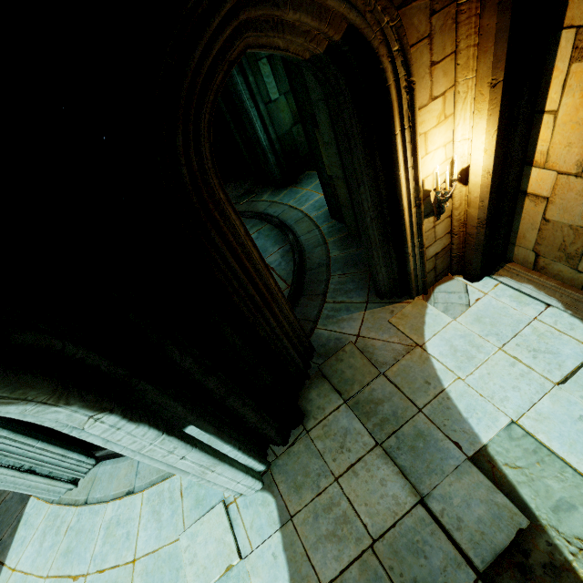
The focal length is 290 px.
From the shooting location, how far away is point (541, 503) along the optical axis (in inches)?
132

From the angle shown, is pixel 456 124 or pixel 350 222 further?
pixel 350 222

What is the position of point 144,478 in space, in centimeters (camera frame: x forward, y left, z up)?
(524, 265, -337)

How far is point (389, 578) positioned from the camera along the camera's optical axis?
3324mm

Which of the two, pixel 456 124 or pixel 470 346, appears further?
pixel 470 346

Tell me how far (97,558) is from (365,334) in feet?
18.8

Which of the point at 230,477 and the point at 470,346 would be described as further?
the point at 470,346

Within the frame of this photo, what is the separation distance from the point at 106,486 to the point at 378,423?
5.12 meters

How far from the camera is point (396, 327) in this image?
5.43 m

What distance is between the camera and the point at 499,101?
338 cm

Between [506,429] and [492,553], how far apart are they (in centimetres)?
143

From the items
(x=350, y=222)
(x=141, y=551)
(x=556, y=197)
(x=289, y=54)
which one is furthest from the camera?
(x=350, y=222)

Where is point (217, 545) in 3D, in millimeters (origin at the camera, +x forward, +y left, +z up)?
(4105, 1046, -3573)

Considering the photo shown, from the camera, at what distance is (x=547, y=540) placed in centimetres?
315

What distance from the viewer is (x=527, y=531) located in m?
3.24

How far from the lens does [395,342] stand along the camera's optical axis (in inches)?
207

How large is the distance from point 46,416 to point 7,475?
4.44 m

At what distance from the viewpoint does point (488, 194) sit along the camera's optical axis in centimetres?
421

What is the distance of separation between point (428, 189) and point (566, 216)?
1.84 m

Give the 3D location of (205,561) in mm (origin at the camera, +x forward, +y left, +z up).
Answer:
(4027, 1189, -3732)

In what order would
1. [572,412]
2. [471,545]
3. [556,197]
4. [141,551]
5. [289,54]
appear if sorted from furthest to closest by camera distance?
[141,551], [556,197], [572,412], [471,545], [289,54]

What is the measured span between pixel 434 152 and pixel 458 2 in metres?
1.50

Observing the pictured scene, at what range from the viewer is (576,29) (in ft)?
9.57
